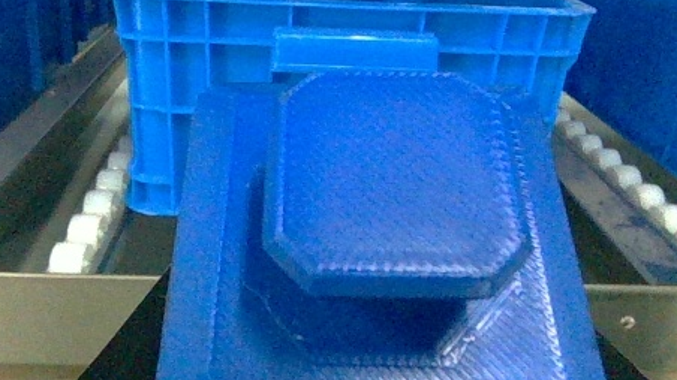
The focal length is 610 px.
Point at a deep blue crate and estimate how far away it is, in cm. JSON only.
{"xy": [279, 371], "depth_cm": 5.7}
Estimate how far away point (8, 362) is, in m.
0.363
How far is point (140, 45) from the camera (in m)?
0.385
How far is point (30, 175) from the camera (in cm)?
48.6
